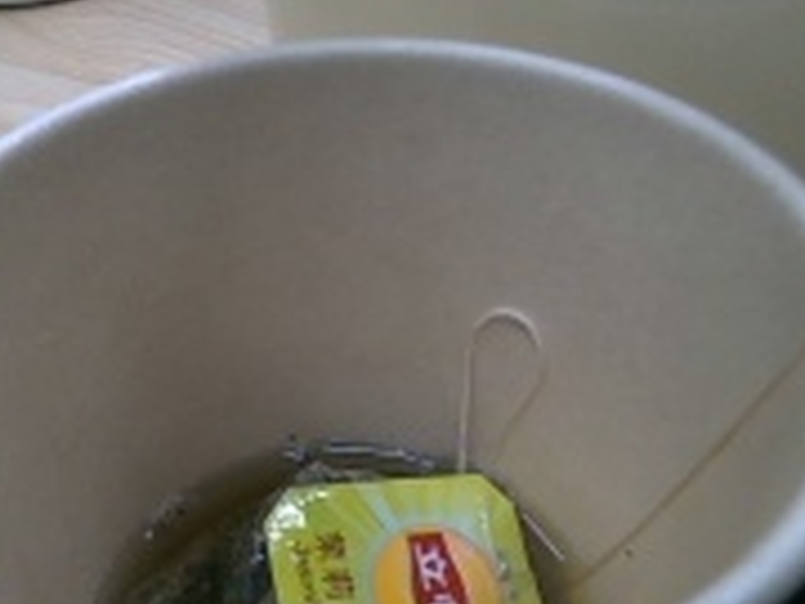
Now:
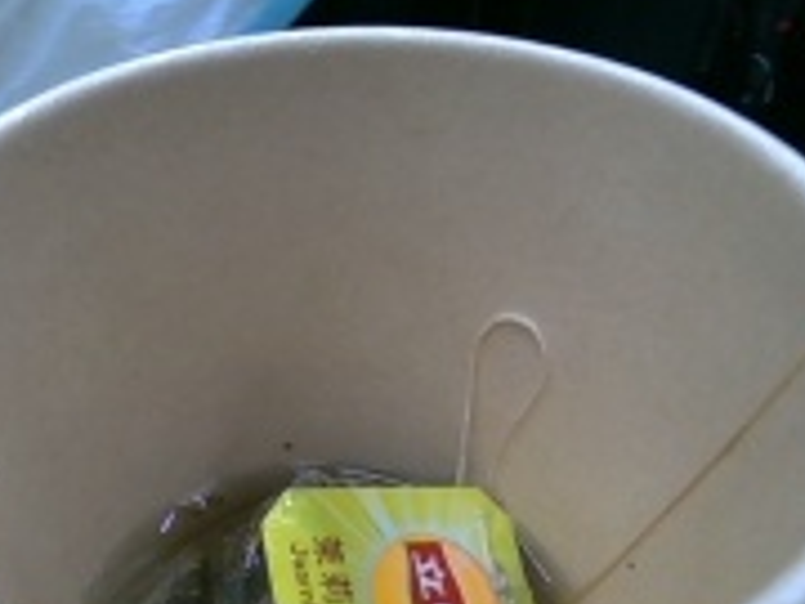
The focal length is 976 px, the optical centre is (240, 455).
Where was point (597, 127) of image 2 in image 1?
moved
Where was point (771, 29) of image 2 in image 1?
out of view
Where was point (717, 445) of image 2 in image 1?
moved
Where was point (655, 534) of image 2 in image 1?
moved
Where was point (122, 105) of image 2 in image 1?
moved
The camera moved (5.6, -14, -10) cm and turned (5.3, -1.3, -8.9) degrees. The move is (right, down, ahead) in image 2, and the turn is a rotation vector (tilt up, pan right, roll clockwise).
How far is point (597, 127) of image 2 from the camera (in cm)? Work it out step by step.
Same point in image 1: it moved, so can't triangulate
Estimated depth ~ 8.8 cm
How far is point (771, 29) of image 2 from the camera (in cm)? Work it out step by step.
Same point in image 1: out of view, so can't triangulate
Estimated depth ~ 176.0 cm
